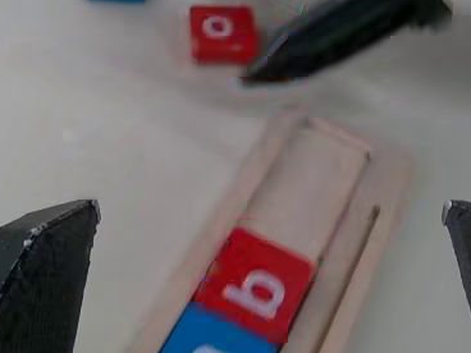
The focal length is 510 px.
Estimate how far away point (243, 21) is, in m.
0.233
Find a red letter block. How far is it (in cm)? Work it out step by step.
Pixel: (256, 284)
Edge pixels: (214, 263), (298, 306)
Size in pixels = √((298 − 214)² + (306 − 263)²) = 94 px
Physical size ≈ 3.0 cm
Depth = focal length × physical size ÷ size in pixels = 510 × 3.0 ÷ 94 = 16.3 cm
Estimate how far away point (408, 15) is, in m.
0.192
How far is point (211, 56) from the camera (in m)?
0.221
